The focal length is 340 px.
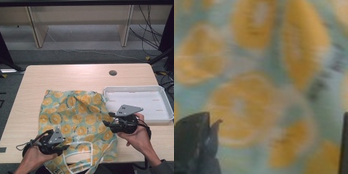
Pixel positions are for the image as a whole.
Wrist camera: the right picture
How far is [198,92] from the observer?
25.9cm

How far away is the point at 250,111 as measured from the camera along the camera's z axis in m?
0.24

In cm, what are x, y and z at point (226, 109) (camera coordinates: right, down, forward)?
(-2.6, 1.7, 24.6)

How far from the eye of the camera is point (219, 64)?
0.864ft

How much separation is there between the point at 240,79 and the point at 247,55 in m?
0.02

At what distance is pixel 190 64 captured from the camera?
0.28 meters

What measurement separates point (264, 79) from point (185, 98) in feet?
0.21

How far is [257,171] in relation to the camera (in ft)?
0.71

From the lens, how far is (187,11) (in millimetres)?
282

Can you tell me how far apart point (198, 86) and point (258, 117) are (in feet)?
0.20

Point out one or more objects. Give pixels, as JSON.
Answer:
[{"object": "cloth", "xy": [250, 28]}]

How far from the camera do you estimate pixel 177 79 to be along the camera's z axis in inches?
10.52

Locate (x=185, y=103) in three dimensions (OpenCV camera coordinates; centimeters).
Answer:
(-5.7, 1.2, 25.2)

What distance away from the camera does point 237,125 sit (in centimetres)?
23.7
